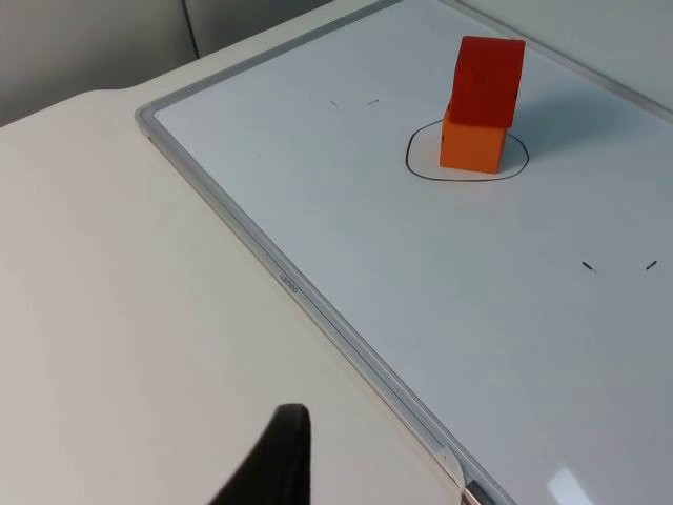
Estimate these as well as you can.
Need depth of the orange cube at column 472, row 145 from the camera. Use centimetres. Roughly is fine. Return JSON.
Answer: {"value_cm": 54}
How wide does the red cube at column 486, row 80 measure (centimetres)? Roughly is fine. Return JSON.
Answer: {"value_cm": 5}
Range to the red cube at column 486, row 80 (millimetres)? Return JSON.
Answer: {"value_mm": 499}
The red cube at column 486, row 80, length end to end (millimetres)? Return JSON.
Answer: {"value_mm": 69}
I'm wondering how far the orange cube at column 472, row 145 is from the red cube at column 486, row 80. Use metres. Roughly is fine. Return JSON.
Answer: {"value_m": 0.06}
